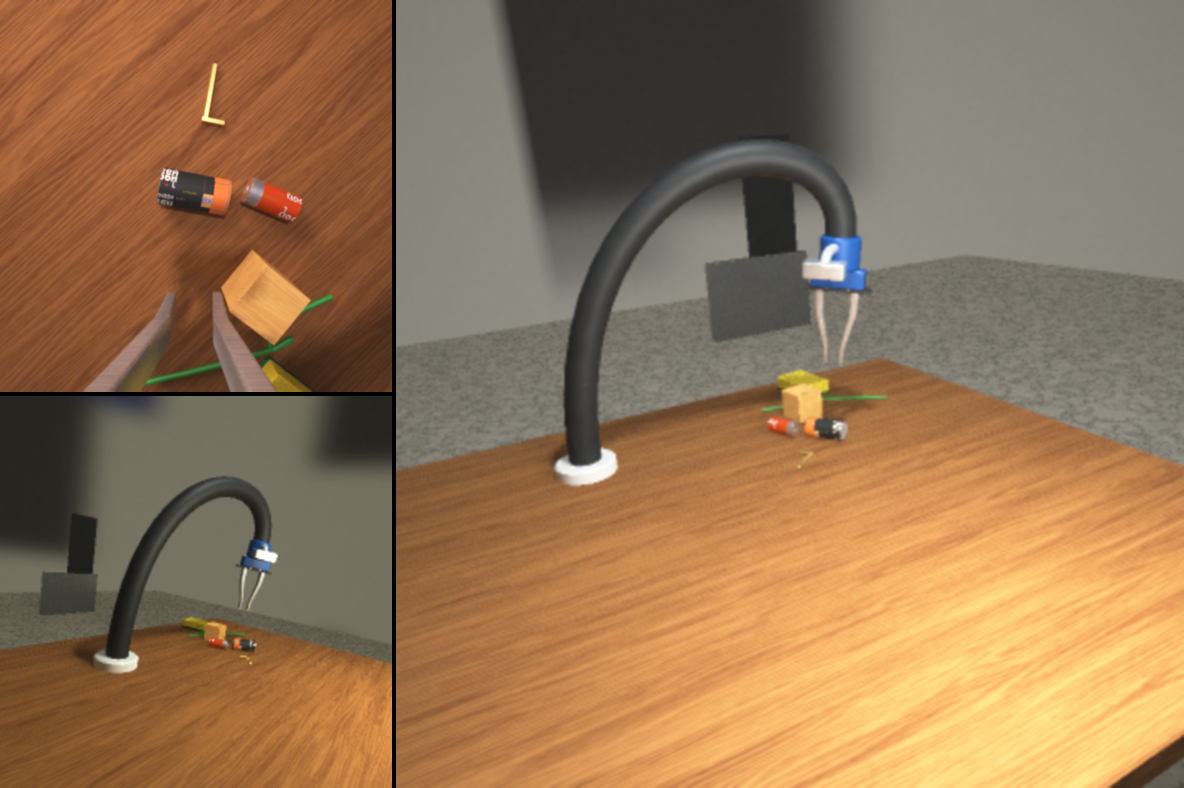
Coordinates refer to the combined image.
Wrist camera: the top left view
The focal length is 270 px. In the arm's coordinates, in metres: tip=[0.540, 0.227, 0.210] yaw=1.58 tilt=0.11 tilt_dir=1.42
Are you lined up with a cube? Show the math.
Cube: at (263, 297)
Spot straight below the gripper: (188, 250)
Gap right in the picture ≈ 0.060 m
Gap up in the picture ≈ -0.028 m
Picture right, in the arm's axes = (cos(yaw), sin(yaw)) = (cos(1.58), sin(1.58)) = (-0.009, 1.000)
Picture up, in the arm's axes = (-sin(yaw), cos(yaw)) = (-1.000, -0.009)
Move = gap right × picture right + gap up × picture up = 0.060 × (-0.009, 1.000) + (-0.028) × (-1.000, -0.009) = (0.027, 0.060) m
Goal = tip + move = (0.540, 0.227) + (0.027, 0.060) = (0.567, 0.287) m
Distance to move = √(0.027² + 0.060²) = 0.066 m
Lined up (within 0.02 m)? 0.066 ≥ 0.02, so no
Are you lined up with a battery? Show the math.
Battery: at (194, 192)
Spot straight below the gripper: (188, 250)
Gap right in the picture ≈ 0.005 m
Gap up in the picture ≈ 0.059 m
Picture right, in the arm's axes = (cos(yaw), sin(yaw)) = (cos(1.58), sin(1.58)) = (-0.009, 1.000)
Picture up, in the arm's axes = (-sin(yaw), cos(yaw)) = (-1.000, -0.009)
Move = gap right × picture right + gap up × picture up = 0.005 × (-0.009, 1.000) + 0.059 × (-1.000, -0.009) = (-0.059, 0.004) m
Goal = tip + move = (0.540, 0.227) + (-0.059, 0.004) = (0.481, 0.231) m
Distance to move = √((-0.059)² + 0.004²) = 0.059 m
Lined up (within 0.02 m)? 0.059 ≥ 0.02, so no
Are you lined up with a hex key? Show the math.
Hex key: at (209, 99)
Spot straight below the gripper: (188, 250)
Gap right in the picture ≈ 0.020 m
Gap up in the picture ≈ 0.143 m
Picture right, in the arm's axes = (cos(yaw), sin(yaw)) = (cos(1.58), sin(1.58)) = (-0.009, 1.000)
Picture up, in the arm's axes = (-sin(yaw), cos(yaw)) = (-1.000, -0.009)
Move = gap right × picture right + gap up × picture up = 0.020 × (-0.009, 1.000) + 0.143 × (-1.000, -0.009) = (-0.143, 0.019) m
Goal = tip + move = (0.540, 0.227) + (-0.143, 0.019) = (0.397, 0.246) m
Distance to move = √((-0.143)² + 0.019²) = 0.144 m
Lined up (within 0.02 m)? 0.144 ≥ 0.02, so no
